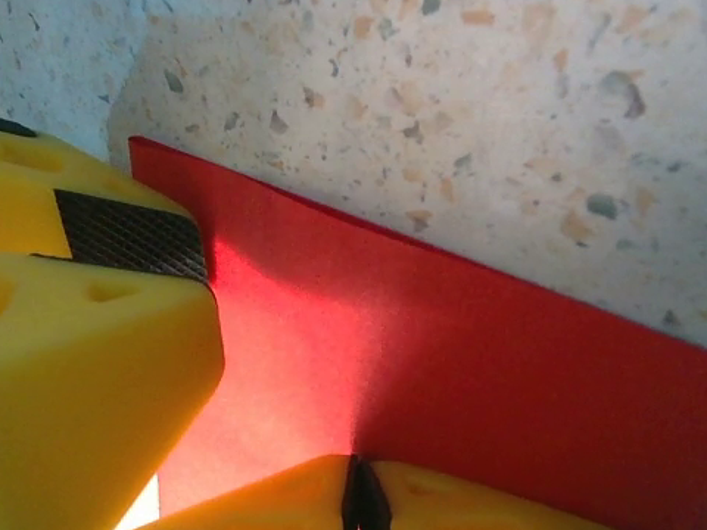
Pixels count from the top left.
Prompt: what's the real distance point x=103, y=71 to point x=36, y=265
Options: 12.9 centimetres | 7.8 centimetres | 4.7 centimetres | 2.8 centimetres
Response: 4.7 centimetres

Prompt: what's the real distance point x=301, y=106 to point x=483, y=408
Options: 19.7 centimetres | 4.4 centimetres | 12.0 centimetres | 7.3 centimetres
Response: 4.4 centimetres

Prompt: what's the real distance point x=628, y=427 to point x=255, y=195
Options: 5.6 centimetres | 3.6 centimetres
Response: 5.6 centimetres

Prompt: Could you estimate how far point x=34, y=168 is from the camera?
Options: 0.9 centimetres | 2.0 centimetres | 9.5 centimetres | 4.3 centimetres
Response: 9.5 centimetres

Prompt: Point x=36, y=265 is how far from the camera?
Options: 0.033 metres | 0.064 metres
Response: 0.064 metres

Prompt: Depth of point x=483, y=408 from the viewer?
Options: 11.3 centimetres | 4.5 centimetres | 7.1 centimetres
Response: 7.1 centimetres

